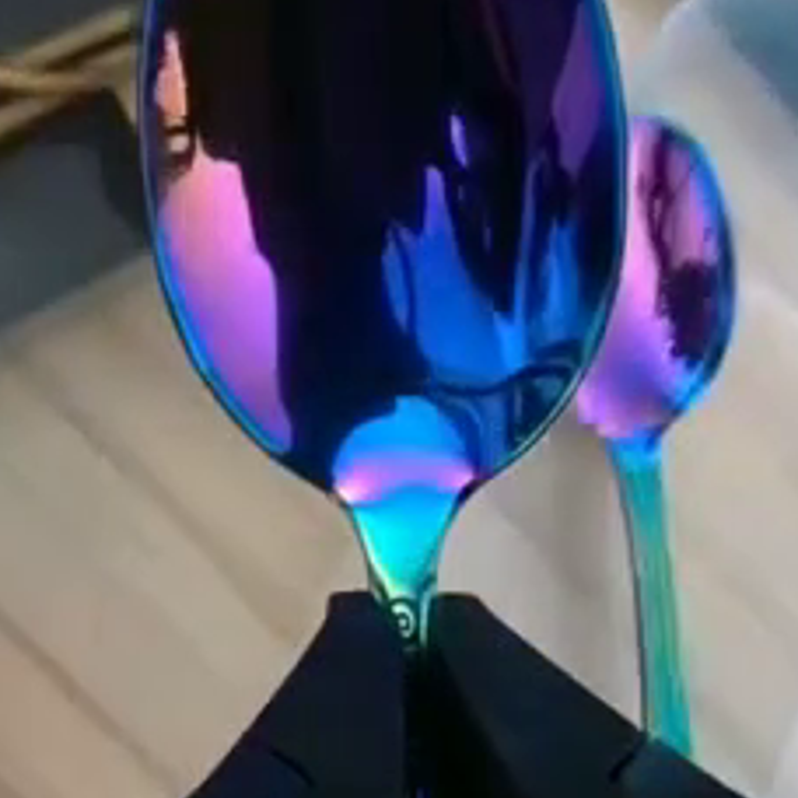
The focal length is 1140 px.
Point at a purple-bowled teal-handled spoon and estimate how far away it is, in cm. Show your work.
Pixel: (383, 155)
Edge pixels: (155, 234), (621, 234)
Apparent size = 621 - 155 = 466 px
Actual size ≈ 4.4 cm
Depth = focal length × actual size / apparent size = 1140 × 4.4 / 466 = 10.8 cm
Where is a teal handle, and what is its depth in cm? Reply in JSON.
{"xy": [631, 453], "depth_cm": 26.7}
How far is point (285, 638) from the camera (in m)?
0.249
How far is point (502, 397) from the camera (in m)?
0.107
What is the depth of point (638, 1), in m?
0.285
